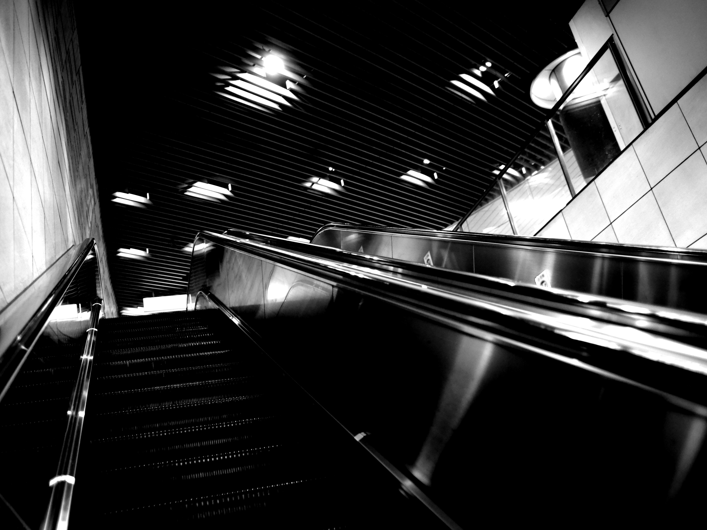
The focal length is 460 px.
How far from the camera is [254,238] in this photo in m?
4.65

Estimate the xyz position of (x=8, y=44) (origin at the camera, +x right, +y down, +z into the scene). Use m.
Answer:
(-2.03, -1.29, 2.63)

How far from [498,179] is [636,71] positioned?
247cm

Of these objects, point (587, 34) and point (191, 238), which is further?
point (191, 238)

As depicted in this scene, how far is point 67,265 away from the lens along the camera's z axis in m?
2.43

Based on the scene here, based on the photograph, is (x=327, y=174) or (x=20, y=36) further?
(x=327, y=174)

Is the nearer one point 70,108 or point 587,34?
point 70,108

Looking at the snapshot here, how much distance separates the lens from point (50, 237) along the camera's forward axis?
365 cm

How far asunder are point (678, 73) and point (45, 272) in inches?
247

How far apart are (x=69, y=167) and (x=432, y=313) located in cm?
514

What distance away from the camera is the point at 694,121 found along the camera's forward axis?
457 centimetres

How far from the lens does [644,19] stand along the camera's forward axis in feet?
18.6

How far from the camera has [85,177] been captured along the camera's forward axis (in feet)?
21.9

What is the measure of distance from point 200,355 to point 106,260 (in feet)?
33.4

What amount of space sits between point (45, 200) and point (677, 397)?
13.4 ft

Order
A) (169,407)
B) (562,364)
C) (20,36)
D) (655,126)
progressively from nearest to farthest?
(562,364) < (169,407) < (20,36) < (655,126)

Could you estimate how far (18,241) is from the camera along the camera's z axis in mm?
2621

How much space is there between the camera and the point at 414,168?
1010cm

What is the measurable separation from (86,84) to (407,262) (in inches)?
254

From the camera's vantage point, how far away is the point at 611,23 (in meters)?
6.32

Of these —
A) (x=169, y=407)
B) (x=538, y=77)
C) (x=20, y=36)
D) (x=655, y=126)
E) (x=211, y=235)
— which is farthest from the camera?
(x=538, y=77)

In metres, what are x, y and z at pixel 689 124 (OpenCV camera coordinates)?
(3.29, -1.38, 4.61)

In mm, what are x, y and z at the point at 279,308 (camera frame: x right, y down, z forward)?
(-527, 306, 3211)
